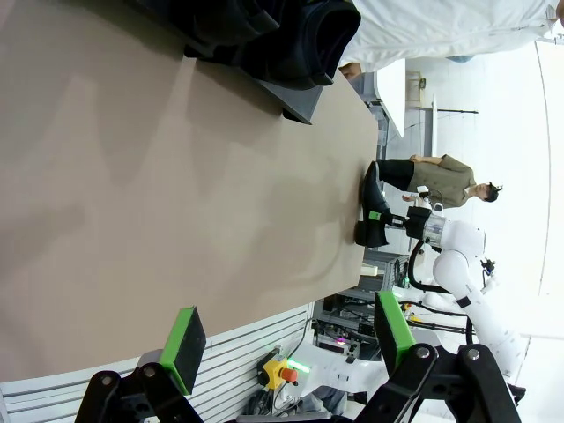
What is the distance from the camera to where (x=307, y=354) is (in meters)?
0.960

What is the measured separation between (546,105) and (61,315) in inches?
199.56

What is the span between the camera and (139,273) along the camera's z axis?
0.345 meters

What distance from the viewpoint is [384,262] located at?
104.27 inches

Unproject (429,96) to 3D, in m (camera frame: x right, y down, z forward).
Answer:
(2.111, -1.729, 4.051)

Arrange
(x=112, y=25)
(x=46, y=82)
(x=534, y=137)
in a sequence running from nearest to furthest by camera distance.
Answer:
(x=46, y=82) < (x=112, y=25) < (x=534, y=137)

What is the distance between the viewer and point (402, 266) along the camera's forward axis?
9.678 ft

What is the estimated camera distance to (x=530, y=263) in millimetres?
3204

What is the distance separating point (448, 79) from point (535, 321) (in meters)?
3.574

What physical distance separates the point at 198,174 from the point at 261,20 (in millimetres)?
226

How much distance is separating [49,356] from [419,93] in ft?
15.925

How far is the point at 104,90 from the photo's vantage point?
0.274 meters

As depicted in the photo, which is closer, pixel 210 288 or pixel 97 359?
pixel 97 359

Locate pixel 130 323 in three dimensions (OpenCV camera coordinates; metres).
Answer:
(-0.180, 0.127, 0.336)

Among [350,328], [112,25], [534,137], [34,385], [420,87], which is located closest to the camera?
[112,25]

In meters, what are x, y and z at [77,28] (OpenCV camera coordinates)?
(-0.201, -0.185, 0.228)

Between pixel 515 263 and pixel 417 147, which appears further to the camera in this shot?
pixel 417 147

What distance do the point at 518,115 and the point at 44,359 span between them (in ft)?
15.970

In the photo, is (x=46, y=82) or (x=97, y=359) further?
(x=97, y=359)

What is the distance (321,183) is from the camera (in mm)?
736

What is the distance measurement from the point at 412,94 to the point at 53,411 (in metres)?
4.921

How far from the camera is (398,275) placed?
2827 mm

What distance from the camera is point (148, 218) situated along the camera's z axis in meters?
0.349
